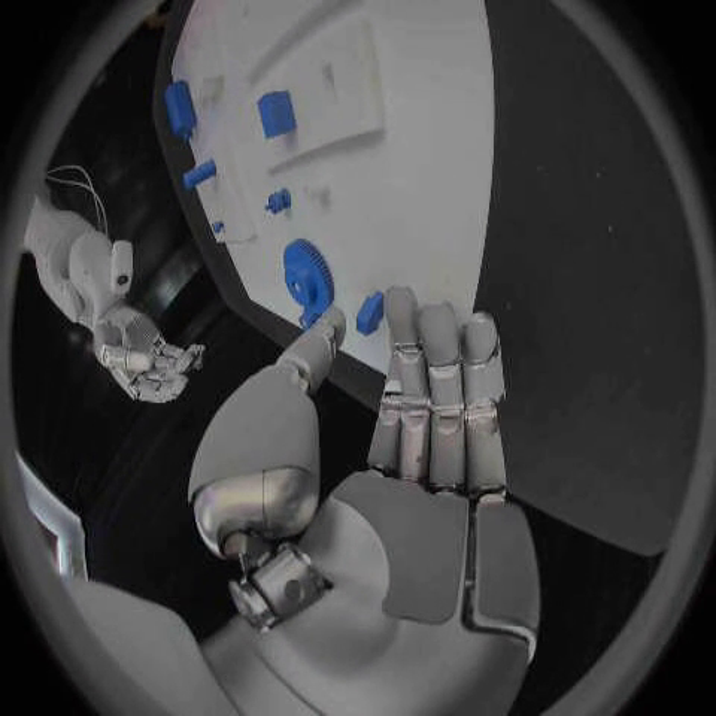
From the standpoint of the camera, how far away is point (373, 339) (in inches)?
7.16

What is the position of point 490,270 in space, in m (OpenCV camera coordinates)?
(0.069, -0.037, 0.091)

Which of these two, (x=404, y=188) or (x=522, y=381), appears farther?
(x=522, y=381)

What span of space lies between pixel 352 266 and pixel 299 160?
7.6cm

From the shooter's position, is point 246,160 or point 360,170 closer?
point 360,170

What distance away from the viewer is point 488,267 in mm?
91

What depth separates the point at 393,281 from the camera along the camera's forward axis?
0.131 meters

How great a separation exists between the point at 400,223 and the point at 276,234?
14.1cm

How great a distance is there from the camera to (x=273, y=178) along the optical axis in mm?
135

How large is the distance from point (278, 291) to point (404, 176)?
8.50 inches

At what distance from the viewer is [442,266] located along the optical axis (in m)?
0.103

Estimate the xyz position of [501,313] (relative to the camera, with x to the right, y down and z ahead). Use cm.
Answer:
(8.2, -2.0, 9.9)

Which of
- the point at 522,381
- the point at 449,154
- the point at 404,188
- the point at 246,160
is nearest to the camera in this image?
the point at 449,154

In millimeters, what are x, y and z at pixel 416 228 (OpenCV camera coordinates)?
(30, -56, 100)

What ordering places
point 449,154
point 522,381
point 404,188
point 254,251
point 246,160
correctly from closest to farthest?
point 449,154 < point 404,188 < point 522,381 < point 246,160 < point 254,251

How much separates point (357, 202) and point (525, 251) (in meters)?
0.098

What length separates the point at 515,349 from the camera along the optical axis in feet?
0.340

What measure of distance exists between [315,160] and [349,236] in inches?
1.95

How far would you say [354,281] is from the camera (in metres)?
0.154

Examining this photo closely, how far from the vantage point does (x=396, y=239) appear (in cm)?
11.1

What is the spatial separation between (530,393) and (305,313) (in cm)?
21.2

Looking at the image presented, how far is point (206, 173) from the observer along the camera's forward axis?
14.3 centimetres

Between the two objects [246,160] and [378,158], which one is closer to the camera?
[378,158]
